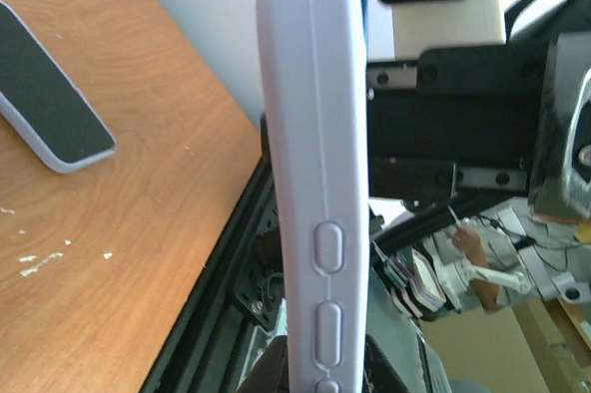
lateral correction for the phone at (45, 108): left
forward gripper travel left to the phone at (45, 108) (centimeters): 24.1
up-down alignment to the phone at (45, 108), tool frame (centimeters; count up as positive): 2.1
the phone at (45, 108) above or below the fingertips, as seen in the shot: above
